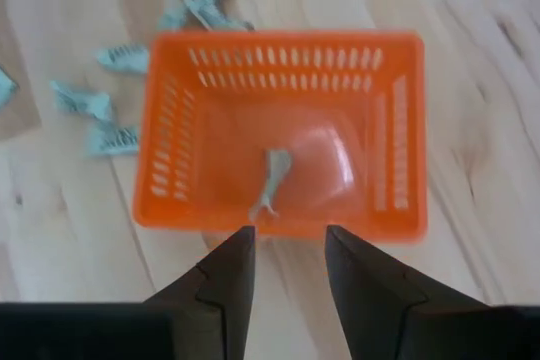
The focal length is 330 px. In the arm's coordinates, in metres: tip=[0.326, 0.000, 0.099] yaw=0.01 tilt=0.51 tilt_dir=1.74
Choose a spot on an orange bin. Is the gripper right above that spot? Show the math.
Orange bin: pixel (313, 93)
Going straight down, the gripper lands at: (291, 235)
Error right in the picture ~ 0.017 m
Error up in the picture ~ 0.098 m
Picture right, in the arm's axes = (cos(yaw), sin(yaw)) = (cos(0.01), sin(0.01)) = (1.000, 0.010)
Picture up, in the arm's axes = (-sin(yaw), cos(yaw)) = (-0.010, 1.000)
Move = error right * picture right + error up * picture up = 0.017 * (1.000, 0.010) + 0.098 * (-0.010, 1.000) = (0.016, 0.098) m
New position = tip + move = (0.326, 0.000) + (0.016, 0.098) = (0.342, 0.098) m
Distance to move = sqrt(0.016**2 + 0.098**2) = 0.099 m
Lined up (within 0.02 m)? 0.099 >= 0.02, so no
